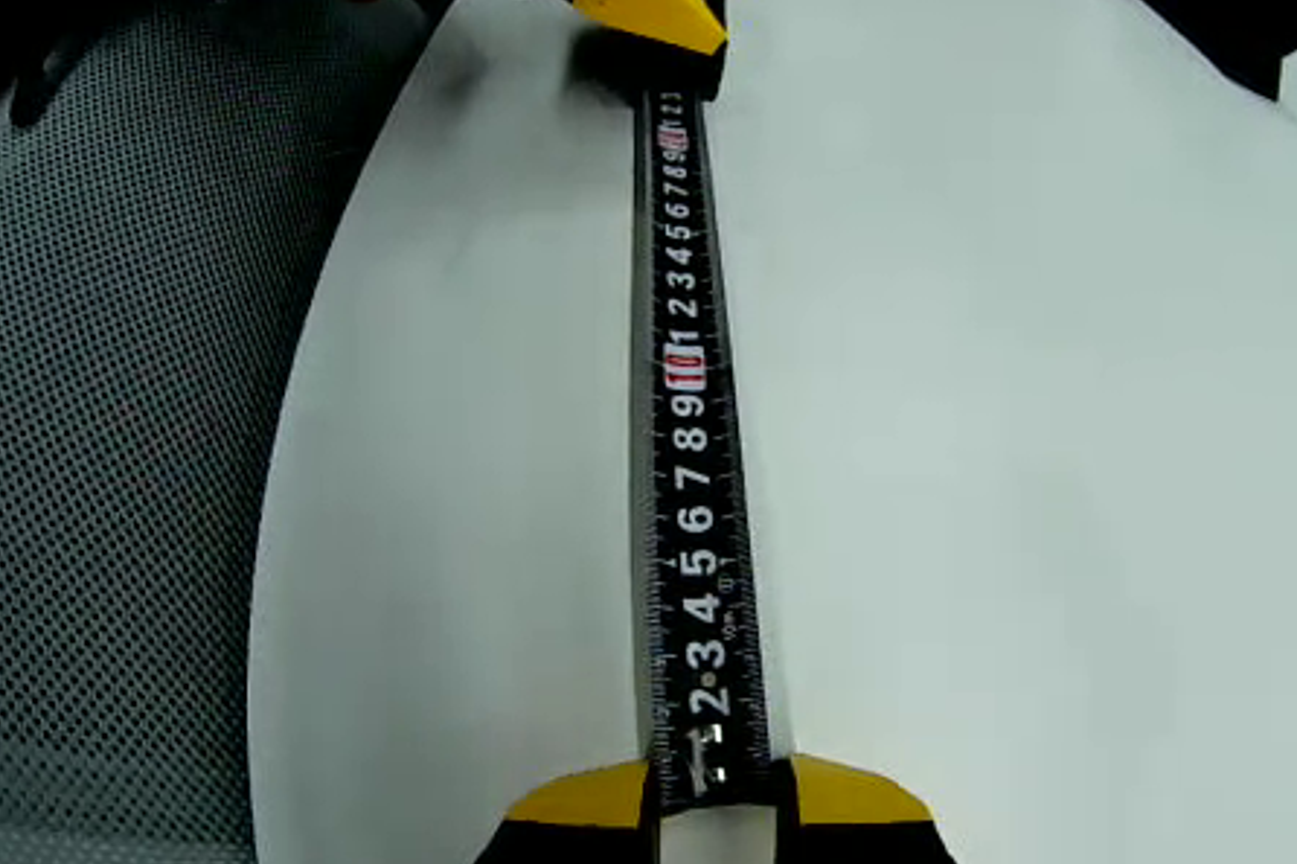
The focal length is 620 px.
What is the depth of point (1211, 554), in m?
0.143
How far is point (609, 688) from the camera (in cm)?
13.3
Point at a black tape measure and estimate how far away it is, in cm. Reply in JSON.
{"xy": [708, 728], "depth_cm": 11.1}
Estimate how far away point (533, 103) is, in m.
0.217
